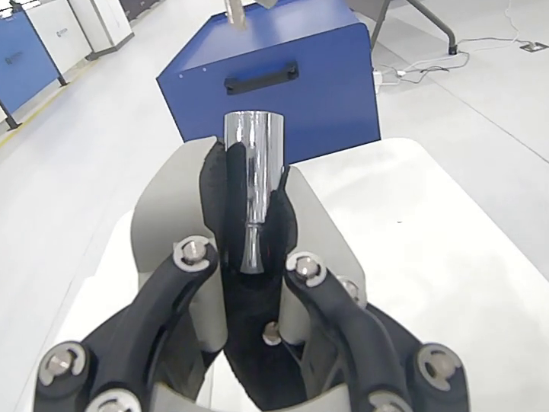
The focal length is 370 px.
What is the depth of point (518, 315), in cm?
35.9
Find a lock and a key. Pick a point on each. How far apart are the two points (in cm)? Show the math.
Lock: at (253, 164), depth ≈ 12.0 cm
Key: at (234, 7), depth ≈ 13.8 cm
Offset across the image ≈ 6.1 cm
Depth offset = 13.8 - 12.0 = 1.8 cm
Total distance = sqrt(offset across the image^2 + depth offset^2) = sqrt(6.1^2 + 1.8^2) = 6.4 cm
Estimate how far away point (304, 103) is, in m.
0.711
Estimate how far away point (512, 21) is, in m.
2.597
